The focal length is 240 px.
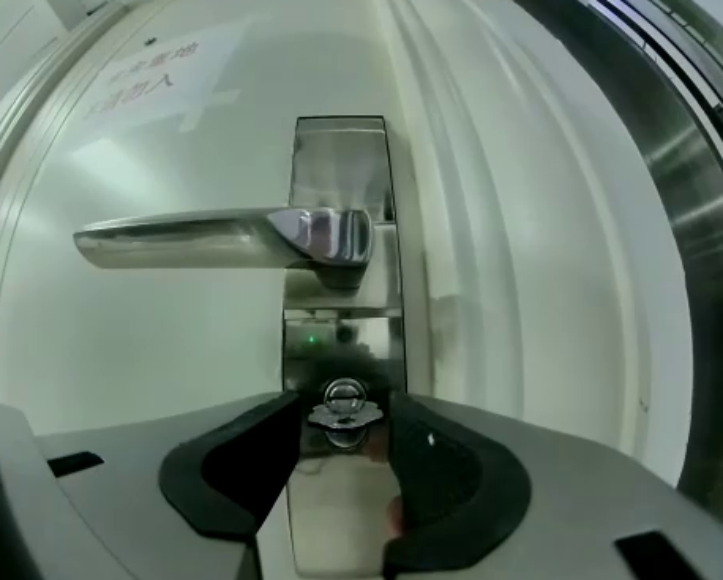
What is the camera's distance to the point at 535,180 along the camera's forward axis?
0.111m

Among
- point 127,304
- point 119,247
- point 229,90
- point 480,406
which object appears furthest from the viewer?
point 229,90

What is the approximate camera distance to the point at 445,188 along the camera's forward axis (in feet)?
0.399

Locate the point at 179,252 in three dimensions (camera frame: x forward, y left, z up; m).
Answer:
(0.077, 0.071, 0.014)

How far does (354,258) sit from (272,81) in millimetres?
217

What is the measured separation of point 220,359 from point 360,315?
0.289 ft

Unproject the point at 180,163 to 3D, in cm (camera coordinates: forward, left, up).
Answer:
(14.6, 14.5, 10.3)

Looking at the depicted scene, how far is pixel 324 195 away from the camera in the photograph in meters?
0.143

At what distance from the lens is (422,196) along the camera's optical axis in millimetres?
144

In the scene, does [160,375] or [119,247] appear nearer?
[119,247]

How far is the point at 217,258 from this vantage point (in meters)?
0.082

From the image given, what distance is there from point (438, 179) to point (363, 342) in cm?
9.9

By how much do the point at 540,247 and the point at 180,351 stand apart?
0.213m

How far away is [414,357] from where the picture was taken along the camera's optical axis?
0.129 meters

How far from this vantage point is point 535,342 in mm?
100

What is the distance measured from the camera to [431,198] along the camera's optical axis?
133 millimetres

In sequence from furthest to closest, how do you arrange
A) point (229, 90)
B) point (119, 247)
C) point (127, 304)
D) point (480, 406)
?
point (229, 90) > point (127, 304) > point (480, 406) > point (119, 247)

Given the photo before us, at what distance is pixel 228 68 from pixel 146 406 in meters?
0.322

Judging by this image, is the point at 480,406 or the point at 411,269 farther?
the point at 411,269

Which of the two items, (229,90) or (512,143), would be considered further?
(229,90)

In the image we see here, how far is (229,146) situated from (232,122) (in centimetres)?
2.9

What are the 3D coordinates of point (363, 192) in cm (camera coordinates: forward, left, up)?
(14.4, -0.2, 6.2)

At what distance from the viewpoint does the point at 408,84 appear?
153 millimetres
